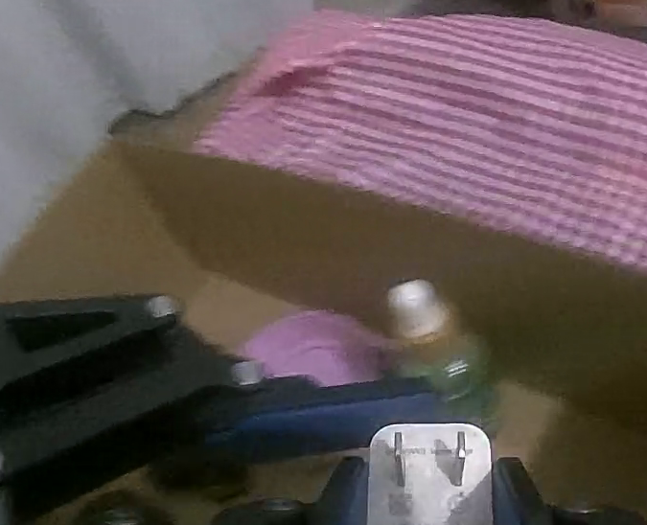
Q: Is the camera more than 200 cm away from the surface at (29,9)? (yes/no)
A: no
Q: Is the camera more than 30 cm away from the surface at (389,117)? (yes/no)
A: yes
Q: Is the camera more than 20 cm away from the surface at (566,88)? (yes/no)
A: yes
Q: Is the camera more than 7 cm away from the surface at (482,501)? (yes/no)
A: yes
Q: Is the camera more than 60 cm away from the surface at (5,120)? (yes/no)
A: yes
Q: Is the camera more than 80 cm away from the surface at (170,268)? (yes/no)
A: no
